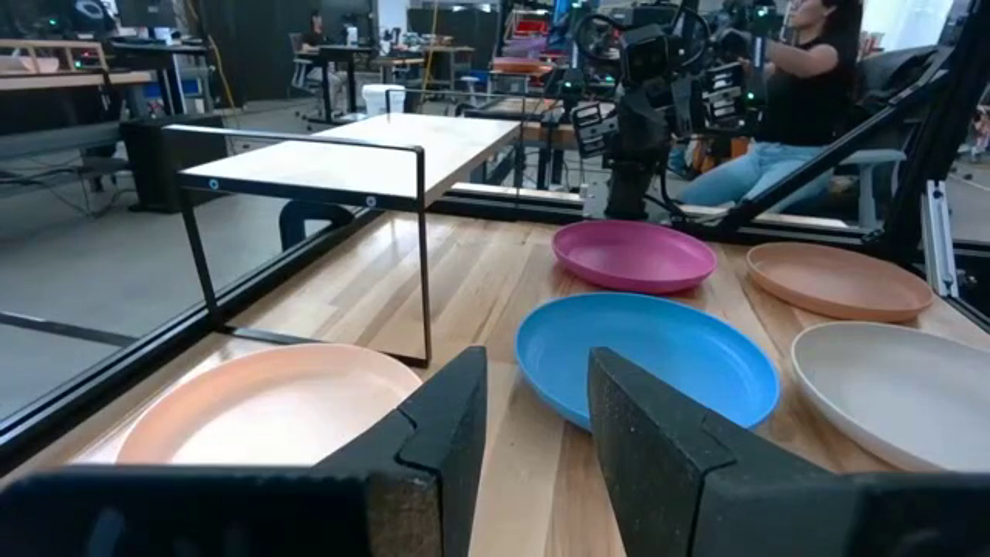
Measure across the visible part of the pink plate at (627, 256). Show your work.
Physical size: about 19.1 cm
Edges: (554, 248), (714, 266)
Size in pixels = sqrt((714 - 554)^2 + (266 - 248)^2) = 161 px
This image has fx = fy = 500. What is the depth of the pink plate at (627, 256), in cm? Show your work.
Depth = focal length * physical size / size in pixels = 500 * 19.1 / 161 = 59.3 cm
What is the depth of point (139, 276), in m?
2.48
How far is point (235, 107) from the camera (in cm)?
484.8
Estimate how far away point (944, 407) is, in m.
0.39
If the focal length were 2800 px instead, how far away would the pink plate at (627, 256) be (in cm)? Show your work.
Depth = focal length * physical size / size in pixels = 2800 * 19.1 / 161 = 332.2 cm
